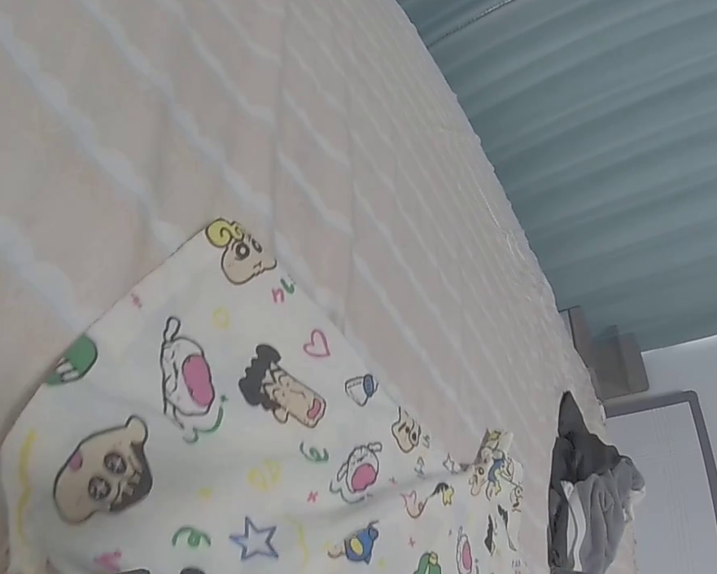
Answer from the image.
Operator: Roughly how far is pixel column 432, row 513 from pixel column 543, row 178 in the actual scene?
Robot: 1.393 meters
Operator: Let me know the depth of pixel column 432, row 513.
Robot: 0.338 meters
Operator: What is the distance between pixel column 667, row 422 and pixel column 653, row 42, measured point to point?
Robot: 1.435 meters
